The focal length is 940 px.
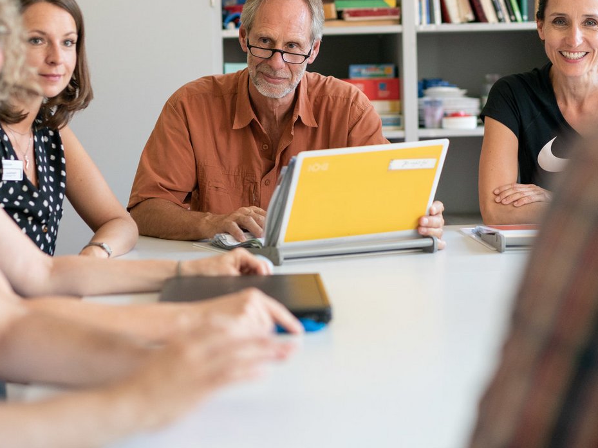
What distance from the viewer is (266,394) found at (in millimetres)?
1024

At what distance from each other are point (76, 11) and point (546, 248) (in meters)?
2.06

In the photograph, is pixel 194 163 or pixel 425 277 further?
pixel 194 163

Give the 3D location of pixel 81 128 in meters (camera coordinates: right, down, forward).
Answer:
(-0.76, -0.33, 3.27)

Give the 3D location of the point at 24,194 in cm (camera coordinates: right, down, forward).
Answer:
(-61, -7, 210)

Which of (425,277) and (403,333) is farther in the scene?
(425,277)

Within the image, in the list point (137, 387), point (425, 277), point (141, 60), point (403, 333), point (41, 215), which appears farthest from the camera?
point (141, 60)

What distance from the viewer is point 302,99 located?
2598 millimetres

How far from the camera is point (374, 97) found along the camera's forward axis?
3.41 metres

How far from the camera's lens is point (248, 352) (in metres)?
0.92

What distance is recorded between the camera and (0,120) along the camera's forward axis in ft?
6.88

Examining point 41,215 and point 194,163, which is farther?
point 194,163

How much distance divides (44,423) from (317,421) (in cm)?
27

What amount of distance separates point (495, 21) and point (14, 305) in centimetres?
256

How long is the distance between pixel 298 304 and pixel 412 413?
1.21ft

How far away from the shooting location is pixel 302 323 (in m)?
1.28

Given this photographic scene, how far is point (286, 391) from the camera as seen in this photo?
40.6 inches

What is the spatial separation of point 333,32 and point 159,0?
62cm

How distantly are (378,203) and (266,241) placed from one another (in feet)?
0.76

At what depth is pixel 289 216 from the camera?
5.79 feet

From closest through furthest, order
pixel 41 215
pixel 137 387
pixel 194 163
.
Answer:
pixel 137 387, pixel 41 215, pixel 194 163

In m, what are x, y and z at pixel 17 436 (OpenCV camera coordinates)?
(-0.24, 0.18, 0.80)

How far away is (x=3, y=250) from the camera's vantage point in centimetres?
150
